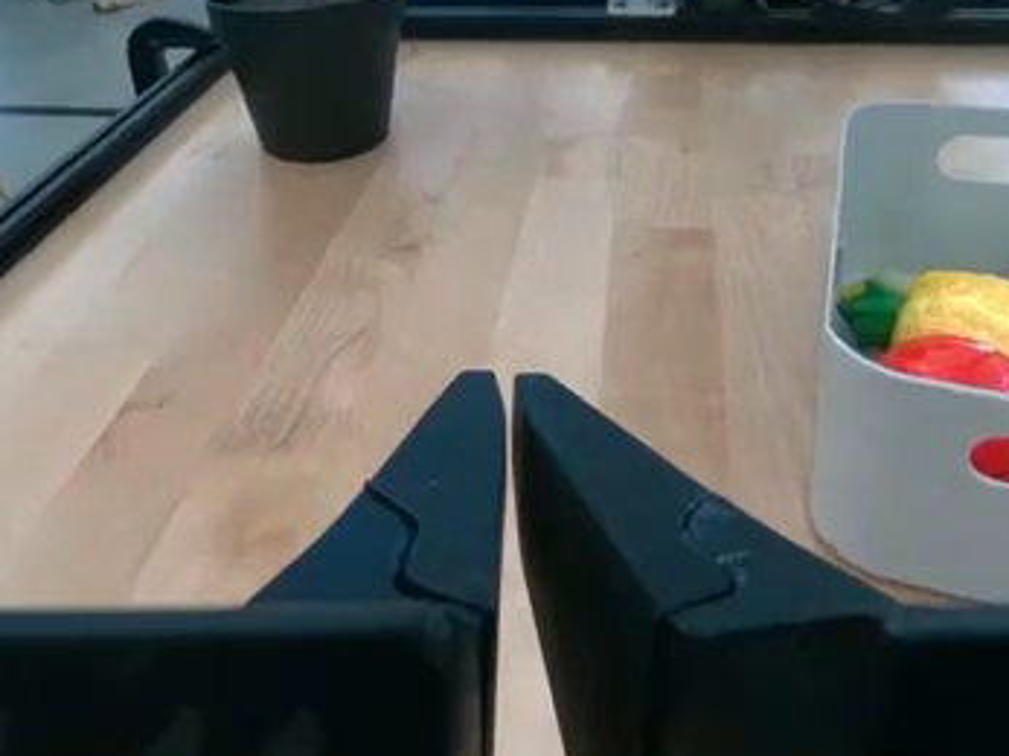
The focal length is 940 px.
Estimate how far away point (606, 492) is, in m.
0.075
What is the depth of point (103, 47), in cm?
356.3
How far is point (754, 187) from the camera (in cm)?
50.7
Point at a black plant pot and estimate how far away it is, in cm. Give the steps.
Location: (312, 56)
Edges: (231, 66), (393, 53)
Size in the image = √((393 − 231)² + (66 − 53)²) = 163 px
Actual size ≈ 9.3 cm
Depth = focal length × actual size ÷ size in the image = 940 × 9.3 ÷ 163 = 53.6 cm
